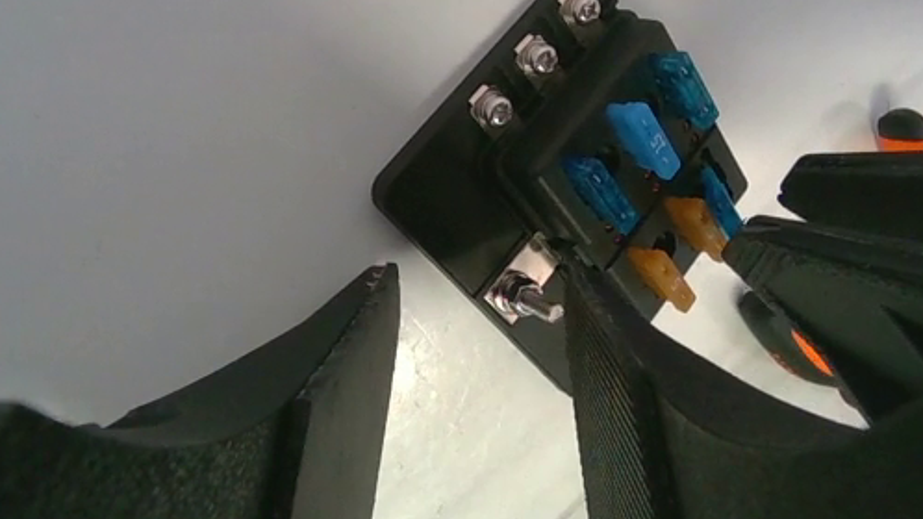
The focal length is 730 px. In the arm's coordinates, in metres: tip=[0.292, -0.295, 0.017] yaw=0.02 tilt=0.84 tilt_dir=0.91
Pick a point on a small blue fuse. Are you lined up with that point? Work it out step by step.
Small blue fuse: pixel (675, 73)
Spot straight below the gripper: (432, 263)
Offset right in the picture ≈ 0.046 m
Offset up in the picture ≈ 0.040 m
Picture right, in the arm's axes = (cos(yaw), sin(yaw)) = (cos(0.02), sin(0.02)) = (1.000, 0.020)
Picture up, in the arm's axes = (-sin(yaw), cos(yaw)) = (-0.020, 1.000)
Move = offset right × picture right + offset up × picture up = 0.046 × (1.000, 0.020) + 0.040 × (-0.020, 1.000) = (0.045, 0.041) m
Target = tip + move = (0.292, -0.295) + (0.045, 0.041) = (0.337, -0.254) m
Distance to move = √(0.045² + 0.041²) = 0.061 m
Lined up (within 0.02 m)? 0.061 ≥ 0.02, so no
